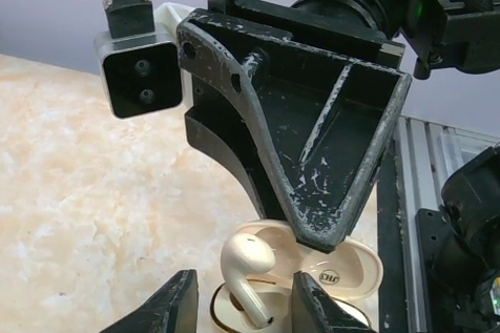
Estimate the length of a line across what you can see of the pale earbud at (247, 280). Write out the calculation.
True size ≈ 2.7 cm
Endpoints: (247, 233), (247, 315)
Size in pixels = 315 - 233 = 82 px
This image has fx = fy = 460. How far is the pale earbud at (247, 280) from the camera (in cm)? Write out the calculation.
Depth = focal length · true size / size in pixels = 460 · 2.7 / 82 = 15.1 cm
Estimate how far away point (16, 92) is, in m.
0.631
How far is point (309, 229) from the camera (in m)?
0.143
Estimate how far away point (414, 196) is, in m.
0.586
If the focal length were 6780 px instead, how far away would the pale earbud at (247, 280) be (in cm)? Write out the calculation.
Depth = focal length · true size / size in pixels = 6780 · 2.7 / 82 = 223.2 cm
